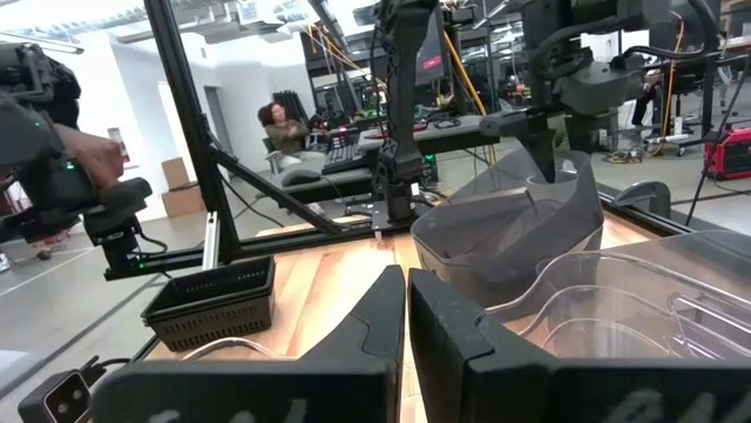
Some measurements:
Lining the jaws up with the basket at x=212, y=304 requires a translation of 0.213 metres left and 0.218 metres down.
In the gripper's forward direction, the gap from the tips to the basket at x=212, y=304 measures 0.308 metres.
